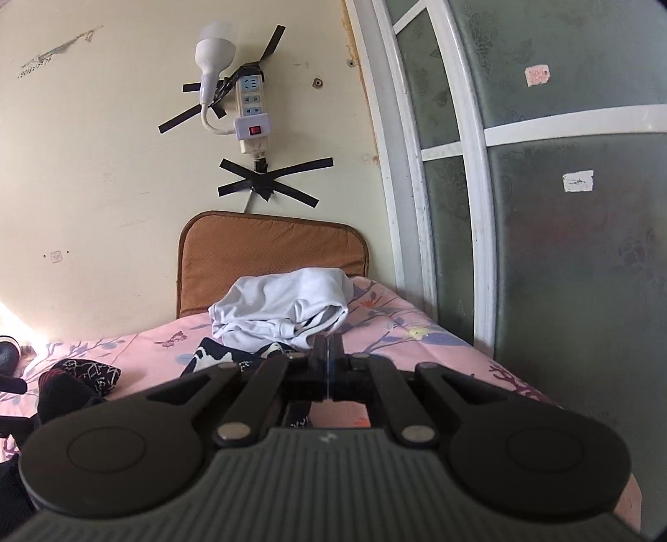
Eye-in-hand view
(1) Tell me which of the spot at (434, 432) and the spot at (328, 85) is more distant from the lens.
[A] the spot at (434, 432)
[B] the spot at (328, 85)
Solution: B
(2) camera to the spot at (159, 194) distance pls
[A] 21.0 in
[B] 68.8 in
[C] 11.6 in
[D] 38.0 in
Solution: A
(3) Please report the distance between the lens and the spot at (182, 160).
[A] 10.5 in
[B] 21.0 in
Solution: B
